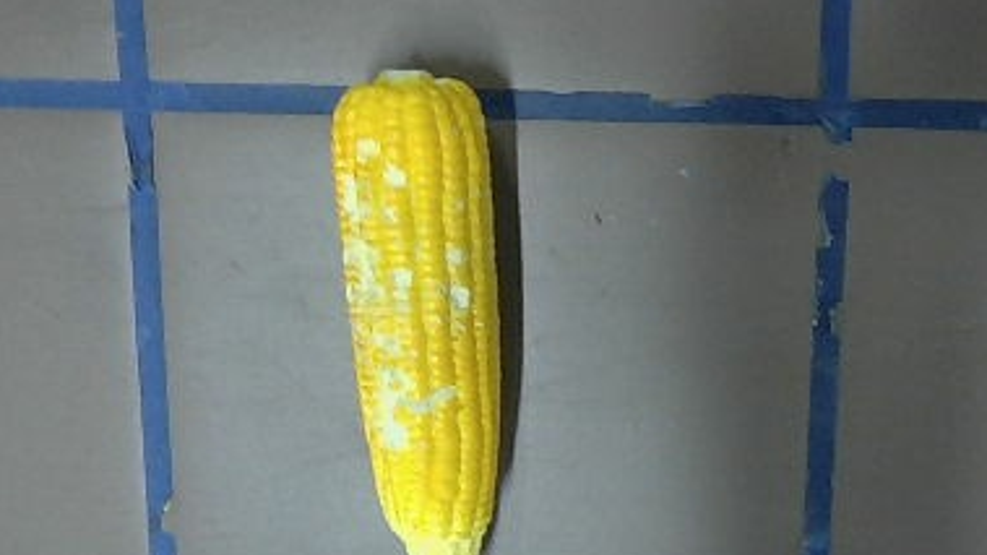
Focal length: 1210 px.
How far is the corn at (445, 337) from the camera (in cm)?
38.1
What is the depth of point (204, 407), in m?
0.434
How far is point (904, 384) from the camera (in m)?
0.424
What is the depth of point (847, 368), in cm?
42.4
